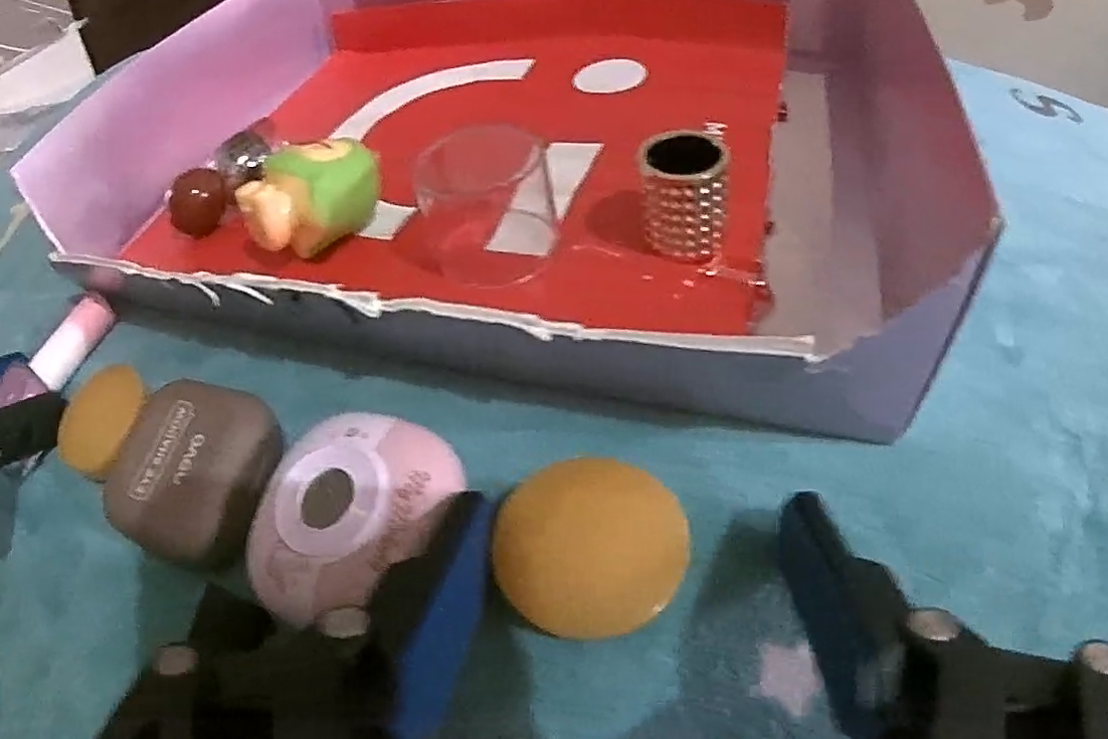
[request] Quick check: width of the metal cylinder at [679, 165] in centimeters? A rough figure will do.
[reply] 2
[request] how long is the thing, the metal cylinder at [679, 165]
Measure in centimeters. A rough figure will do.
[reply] 4
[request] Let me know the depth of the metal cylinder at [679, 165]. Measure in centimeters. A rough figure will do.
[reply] 17
